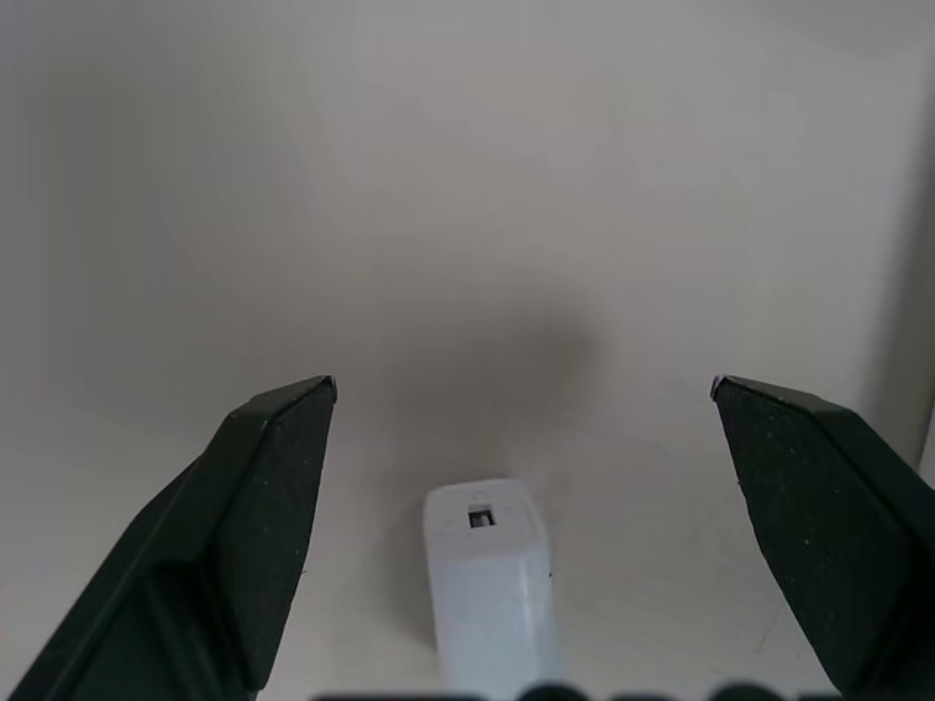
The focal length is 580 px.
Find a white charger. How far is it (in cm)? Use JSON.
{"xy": [494, 586], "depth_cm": 10.6}
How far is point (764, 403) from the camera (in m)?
0.09
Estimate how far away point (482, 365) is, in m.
0.13
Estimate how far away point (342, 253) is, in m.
0.13
